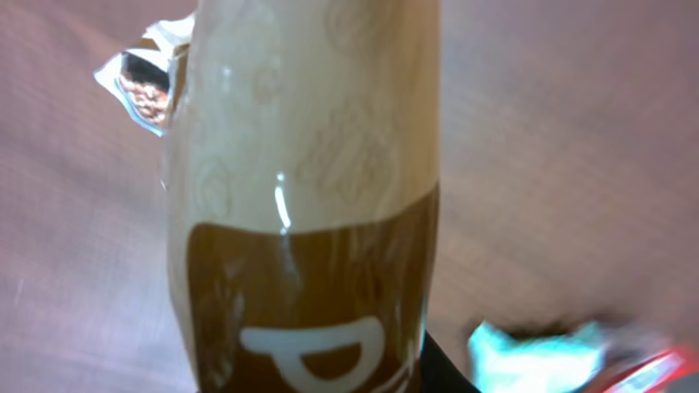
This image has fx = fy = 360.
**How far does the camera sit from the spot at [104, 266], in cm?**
21.9

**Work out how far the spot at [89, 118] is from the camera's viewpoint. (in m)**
0.205

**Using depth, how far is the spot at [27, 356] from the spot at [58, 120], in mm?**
152

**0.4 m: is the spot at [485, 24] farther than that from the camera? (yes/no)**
No.

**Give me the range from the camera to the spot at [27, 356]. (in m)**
0.225

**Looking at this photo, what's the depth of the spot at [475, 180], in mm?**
231

